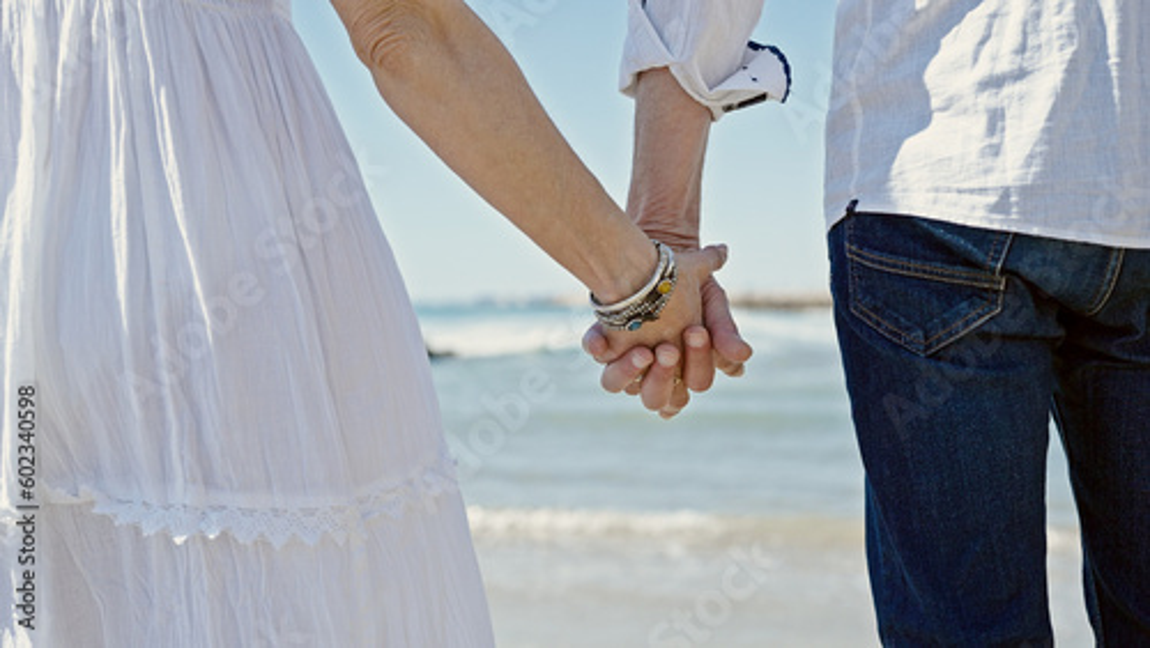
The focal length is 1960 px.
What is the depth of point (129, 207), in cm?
102.7
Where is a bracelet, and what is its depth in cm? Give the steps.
Position in the image: (642, 297)
Endpoints: (606, 327), (675, 265)
Size in pixels = sqrt((675 - 606)**2 + (327 - 265)**2) = 93 px
True size ~ 6.3 cm
Distance from the camera = focal length * true size / size in pixels = 1960 * 6.3 / 93 = 132.8 cm
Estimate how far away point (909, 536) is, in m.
1.135
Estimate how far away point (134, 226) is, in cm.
102.6
